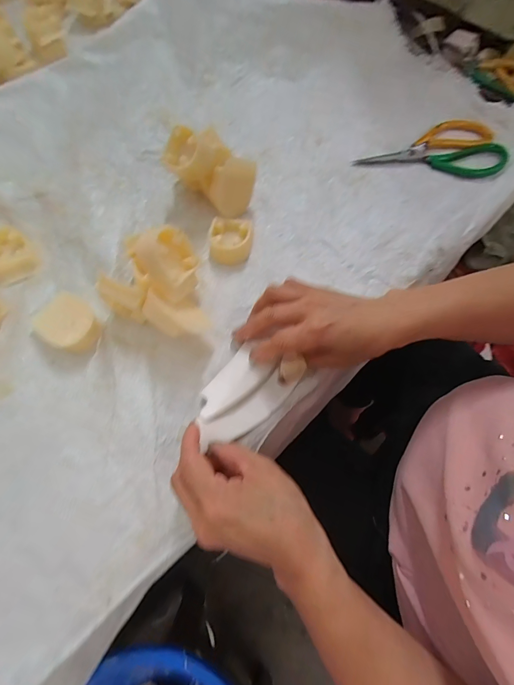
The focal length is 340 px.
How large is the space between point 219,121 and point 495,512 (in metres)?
0.55

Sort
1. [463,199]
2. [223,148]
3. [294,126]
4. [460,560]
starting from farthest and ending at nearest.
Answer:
[294,126], [463,199], [223,148], [460,560]

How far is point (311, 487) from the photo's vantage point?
39.5 centimetres

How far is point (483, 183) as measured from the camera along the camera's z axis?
427 mm

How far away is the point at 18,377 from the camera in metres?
0.32

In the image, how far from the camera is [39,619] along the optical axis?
9.75 inches

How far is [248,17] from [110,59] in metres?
0.21

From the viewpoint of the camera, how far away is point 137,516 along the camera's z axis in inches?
10.74

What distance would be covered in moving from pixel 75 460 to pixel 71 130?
434mm

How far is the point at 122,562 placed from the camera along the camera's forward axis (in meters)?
0.26

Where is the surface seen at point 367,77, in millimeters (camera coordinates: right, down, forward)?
(164, -395, 500)

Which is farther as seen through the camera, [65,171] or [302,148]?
[302,148]

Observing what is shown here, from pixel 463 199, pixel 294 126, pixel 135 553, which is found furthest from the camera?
pixel 294 126

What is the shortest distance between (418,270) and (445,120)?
0.27m

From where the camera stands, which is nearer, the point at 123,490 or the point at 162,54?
the point at 123,490

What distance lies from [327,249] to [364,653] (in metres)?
0.35

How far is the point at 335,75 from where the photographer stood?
0.50 meters

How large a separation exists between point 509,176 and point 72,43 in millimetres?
680

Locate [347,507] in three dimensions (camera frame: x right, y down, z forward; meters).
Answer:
(0.102, 0.187, 0.380)

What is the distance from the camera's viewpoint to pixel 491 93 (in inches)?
19.11

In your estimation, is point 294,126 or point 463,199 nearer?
point 463,199

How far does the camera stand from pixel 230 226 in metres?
0.38

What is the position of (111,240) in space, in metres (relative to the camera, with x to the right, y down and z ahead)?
(-0.164, -0.114, 0.377)
